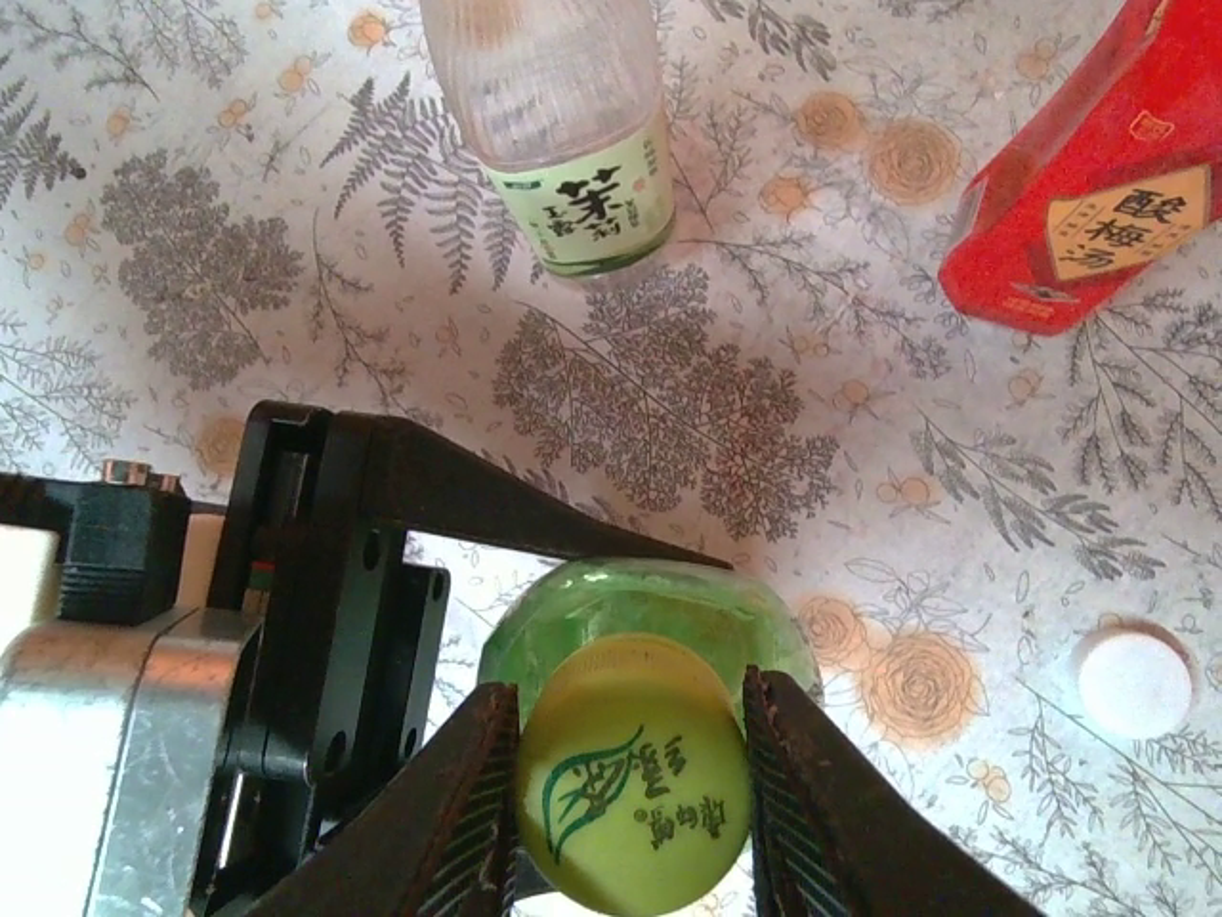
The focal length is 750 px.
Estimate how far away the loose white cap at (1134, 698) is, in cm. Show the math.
Physical span: about 3.9 cm
Edges: (1134, 631), (1134, 738)
Apparent span = 738 - 631 = 107 px
Depth = focal length * physical span / apparent span = 750 * 3.9 / 107 = 27.3 cm
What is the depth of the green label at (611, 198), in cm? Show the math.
Physical span: about 5.3 cm
Edges: (523, 227), (671, 180)
Apparent span = sqrt((671 - 523)^2 + (227 - 180)^2) = 155 px
Depth = focal length * physical span / apparent span = 750 * 5.3 / 155 = 25.6 cm
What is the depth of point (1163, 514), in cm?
29.0
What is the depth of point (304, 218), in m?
0.354
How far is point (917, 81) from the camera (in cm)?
32.3
